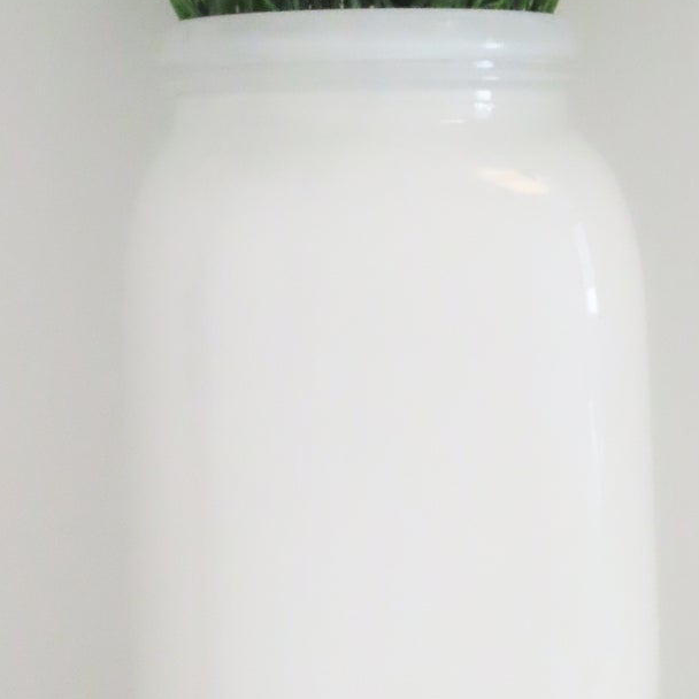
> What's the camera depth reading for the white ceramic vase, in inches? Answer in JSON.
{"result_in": 29}
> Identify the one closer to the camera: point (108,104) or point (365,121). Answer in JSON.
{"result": "point (365,121)"}
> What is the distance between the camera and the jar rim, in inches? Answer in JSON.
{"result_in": 29}
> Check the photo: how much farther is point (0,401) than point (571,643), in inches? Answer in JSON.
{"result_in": 6}
